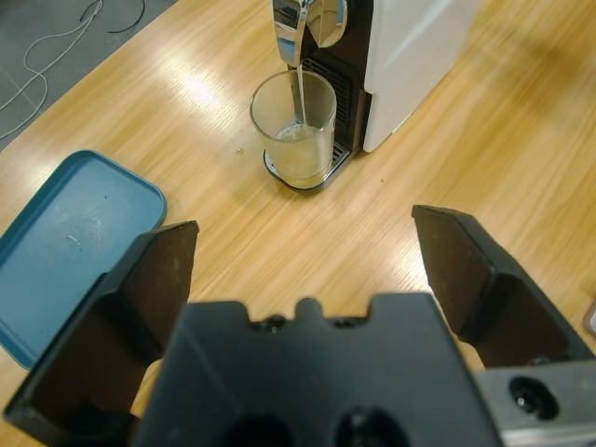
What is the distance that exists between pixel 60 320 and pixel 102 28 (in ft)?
6.659

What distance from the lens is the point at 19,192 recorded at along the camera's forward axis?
35.8cm

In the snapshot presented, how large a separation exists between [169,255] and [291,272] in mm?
209

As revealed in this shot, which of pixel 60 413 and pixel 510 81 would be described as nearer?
pixel 60 413

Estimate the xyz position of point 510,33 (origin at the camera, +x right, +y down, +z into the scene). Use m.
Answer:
(0.282, -0.285, 0.367)

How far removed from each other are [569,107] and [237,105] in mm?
417

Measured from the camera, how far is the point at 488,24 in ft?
1.227

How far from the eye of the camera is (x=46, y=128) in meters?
0.384

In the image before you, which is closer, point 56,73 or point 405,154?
point 405,154

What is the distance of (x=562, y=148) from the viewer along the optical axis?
314 mm

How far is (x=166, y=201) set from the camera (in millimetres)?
337

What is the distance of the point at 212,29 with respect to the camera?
413mm

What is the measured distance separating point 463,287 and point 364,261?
0.215 meters

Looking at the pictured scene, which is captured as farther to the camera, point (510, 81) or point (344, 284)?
point (510, 81)

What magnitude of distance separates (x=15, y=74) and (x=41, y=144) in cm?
196.2

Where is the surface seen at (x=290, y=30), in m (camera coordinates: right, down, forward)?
(-0.009, -0.140, 0.183)

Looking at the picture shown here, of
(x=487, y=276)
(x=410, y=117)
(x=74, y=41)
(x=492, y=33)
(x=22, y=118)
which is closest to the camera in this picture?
(x=487, y=276)

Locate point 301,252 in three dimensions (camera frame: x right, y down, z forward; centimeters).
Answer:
(-0.3, 1.3, 30.7)

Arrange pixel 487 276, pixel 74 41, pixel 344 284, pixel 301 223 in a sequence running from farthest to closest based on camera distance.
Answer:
pixel 74 41
pixel 301 223
pixel 344 284
pixel 487 276

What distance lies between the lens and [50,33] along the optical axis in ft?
5.264

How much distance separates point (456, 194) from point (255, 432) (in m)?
0.333

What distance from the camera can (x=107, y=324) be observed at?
0.071 meters

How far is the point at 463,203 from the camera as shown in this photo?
0.306 meters
